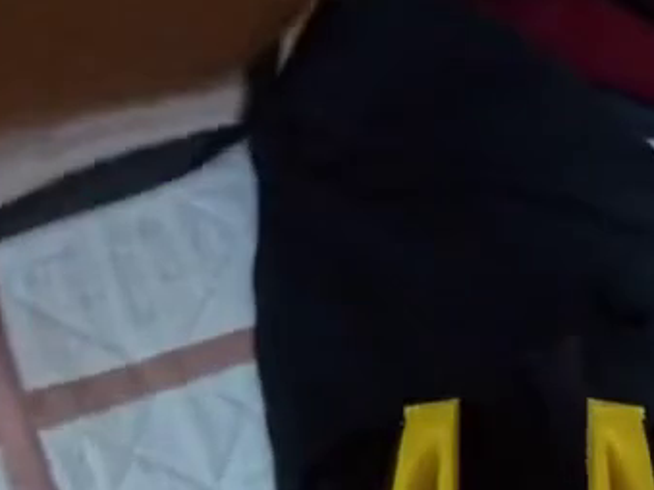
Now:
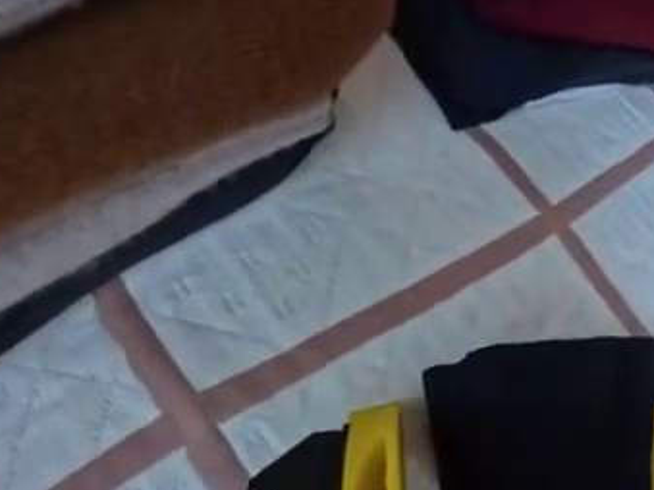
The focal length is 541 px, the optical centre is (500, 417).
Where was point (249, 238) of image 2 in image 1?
[132, 230]
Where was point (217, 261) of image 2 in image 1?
[90, 250]
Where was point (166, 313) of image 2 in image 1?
[22, 298]
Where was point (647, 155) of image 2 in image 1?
hidden
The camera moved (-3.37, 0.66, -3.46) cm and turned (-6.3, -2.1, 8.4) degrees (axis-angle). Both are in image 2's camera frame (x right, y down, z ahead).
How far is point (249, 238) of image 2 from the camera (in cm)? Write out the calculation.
Same point in image 1: (132, 230)
Lens distortion: too large to triangulate
Estimated depth ~ 18.0 cm
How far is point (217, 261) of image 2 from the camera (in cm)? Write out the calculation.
Same point in image 1: (90, 250)
Lens distortion: too large to triangulate
Estimated depth ~ 17.2 cm
